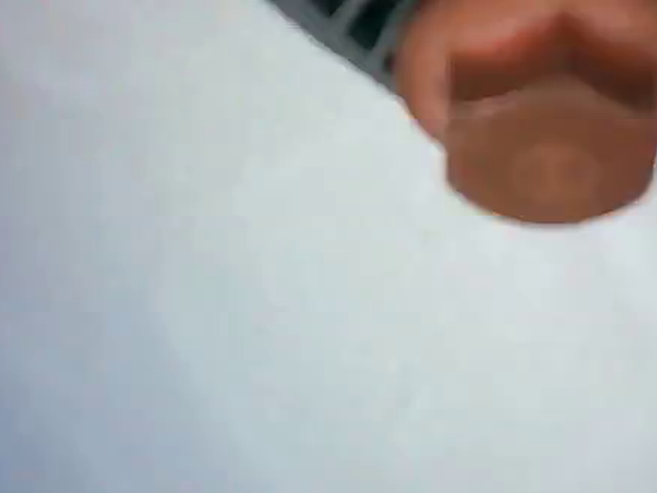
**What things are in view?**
A rounded reddish-brown object, a dark grey ribbed part, a pale surface

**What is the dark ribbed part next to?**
The dark grey ribbed part is next to the rounded reddish-brown object.

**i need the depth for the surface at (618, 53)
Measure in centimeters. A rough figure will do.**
7

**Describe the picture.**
A blurry close-up shows a mostly empty, pale background with a rounded reddish-brown object and a dark grey ribbed part at the top.

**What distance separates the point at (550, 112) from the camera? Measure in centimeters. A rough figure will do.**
7

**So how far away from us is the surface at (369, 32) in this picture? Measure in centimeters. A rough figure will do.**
8

